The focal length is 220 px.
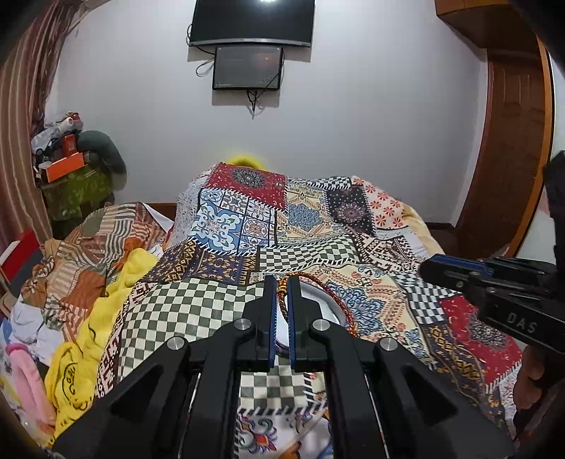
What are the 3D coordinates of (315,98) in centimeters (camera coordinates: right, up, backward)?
(20.3, 81.6, -119.2)

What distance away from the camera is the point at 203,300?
0.276 m

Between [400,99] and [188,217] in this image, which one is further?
[400,99]

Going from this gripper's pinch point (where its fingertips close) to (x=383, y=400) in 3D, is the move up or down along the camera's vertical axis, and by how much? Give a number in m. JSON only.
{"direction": "down", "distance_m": 0.022}

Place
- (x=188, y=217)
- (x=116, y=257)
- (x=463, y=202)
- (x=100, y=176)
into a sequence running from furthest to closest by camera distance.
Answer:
(x=463, y=202), (x=100, y=176), (x=116, y=257), (x=188, y=217)

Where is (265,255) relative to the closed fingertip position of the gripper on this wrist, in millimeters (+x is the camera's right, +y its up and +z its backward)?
(-36, -23, -316)

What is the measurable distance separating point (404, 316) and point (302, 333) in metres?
0.262

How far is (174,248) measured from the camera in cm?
45.0

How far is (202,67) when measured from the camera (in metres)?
1.002

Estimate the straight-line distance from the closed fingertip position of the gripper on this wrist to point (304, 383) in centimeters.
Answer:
16.8

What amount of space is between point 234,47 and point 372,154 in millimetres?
1174

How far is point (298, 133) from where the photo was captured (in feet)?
4.299

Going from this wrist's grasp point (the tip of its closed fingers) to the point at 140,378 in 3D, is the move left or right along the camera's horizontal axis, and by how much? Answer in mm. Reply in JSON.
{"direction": "left", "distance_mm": 44}

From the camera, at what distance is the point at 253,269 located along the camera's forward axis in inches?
15.58

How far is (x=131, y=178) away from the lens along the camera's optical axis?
4.261 ft

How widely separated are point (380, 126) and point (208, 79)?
118.9 centimetres

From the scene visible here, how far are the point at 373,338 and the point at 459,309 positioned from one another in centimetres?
22.8

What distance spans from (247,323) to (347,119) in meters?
1.486

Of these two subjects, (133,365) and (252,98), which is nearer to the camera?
(133,365)

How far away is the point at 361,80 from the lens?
3.708 feet

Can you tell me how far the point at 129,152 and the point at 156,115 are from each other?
0.342 m

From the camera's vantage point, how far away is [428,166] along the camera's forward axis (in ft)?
4.887

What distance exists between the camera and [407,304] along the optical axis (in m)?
0.280

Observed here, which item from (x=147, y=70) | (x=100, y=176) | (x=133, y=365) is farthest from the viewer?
(x=100, y=176)

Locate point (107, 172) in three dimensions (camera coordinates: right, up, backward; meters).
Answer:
(-1.276, 0.400, -1.152)

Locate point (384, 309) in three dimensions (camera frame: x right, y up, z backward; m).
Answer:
(0.146, -0.119, -0.275)
